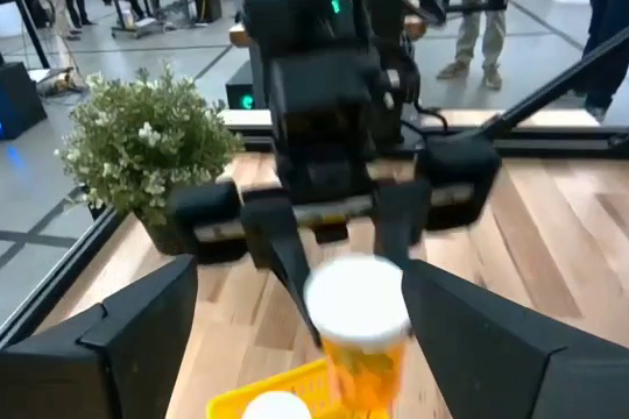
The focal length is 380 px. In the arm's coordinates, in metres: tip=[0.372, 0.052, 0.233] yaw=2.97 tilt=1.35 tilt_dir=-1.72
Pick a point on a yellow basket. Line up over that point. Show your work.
Yellow basket: pixel (304, 382)
Where the gripper would land: below the image
Gap right in the image ≈ -0.004 m
Gap up in the image ≈ 0.082 m
Image right, in the arm's axes = (cos(yaw), sin(yaw)) = (cos(2.97), sin(2.97)) = (-0.985, 0.171)
Image up, in the arm's axes = (-sin(yaw), cos(yaw)) = (-0.171, -0.985)
Move = gap right × image right + gap up × image up = -0.004 × (-0.985, 0.171) + 0.082 × (-0.171, -0.985) = (-0.010, -0.081) m
New position = tip + move = (0.372, 0.052) + (-0.010, -0.081) = (0.362, -0.029) m
Length of the move = √((-0.010)² + (-0.081)²) = 0.082 m
Lined up before the move (within 0.02 m)? 0.082 ≥ 0.02, so no
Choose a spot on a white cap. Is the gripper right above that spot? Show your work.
White cap: pixel (358, 313)
Where the gripper would land: below the image
Gap right in the image ≈ 0.020 m
Gap up in the image ≈ 0.020 m
Image right, in the arm's axes = (cos(yaw), sin(yaw)) = (cos(2.97), sin(2.97)) = (-0.985, 0.171)
Image up, in the arm's axes = (-sin(yaw), cos(yaw)) = (-0.171, -0.985)
Move = gap right × image right + gap up × image up = 0.020 × (-0.985, 0.171) + 0.020 × (-0.171, -0.985) = (-0.023, -0.016) m
New position = tip + move = (0.372, 0.052) + (-0.023, -0.016) = (0.349, 0.036) m
Length of the move = √((-0.023)² + (-0.016)²) = 0.028 m
Lined up (within 0.02 m)? 0.028 ≥ 0.02, so no
